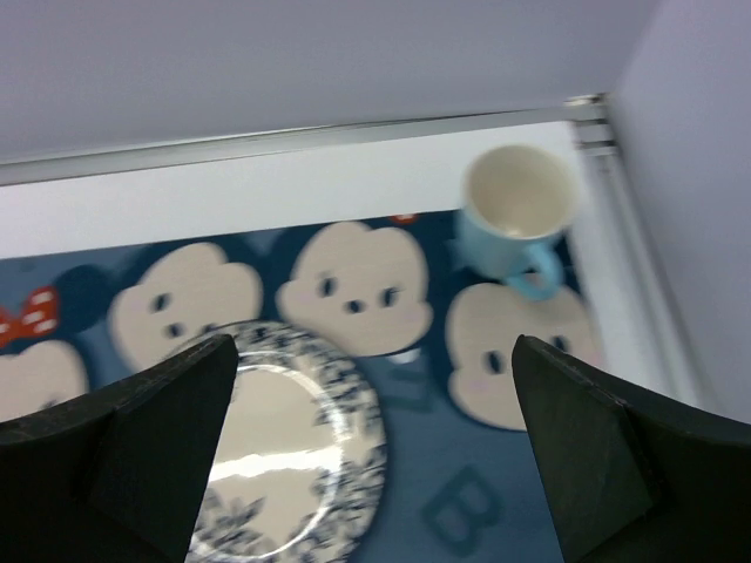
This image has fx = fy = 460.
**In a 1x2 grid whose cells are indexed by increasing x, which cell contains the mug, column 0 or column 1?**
column 1

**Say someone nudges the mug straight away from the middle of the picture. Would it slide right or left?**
right

